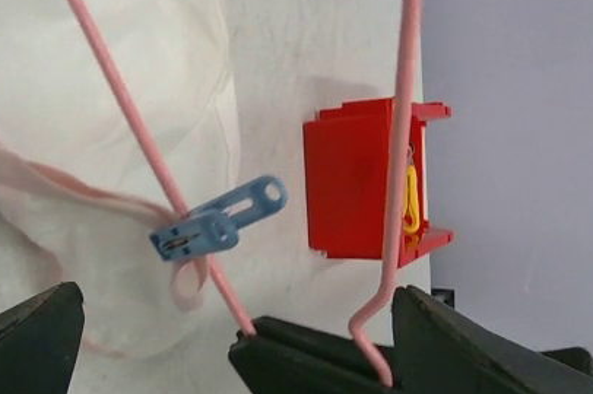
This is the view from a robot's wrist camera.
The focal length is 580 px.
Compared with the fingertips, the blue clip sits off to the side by 0.01m left.
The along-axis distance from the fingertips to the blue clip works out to 0.03m.
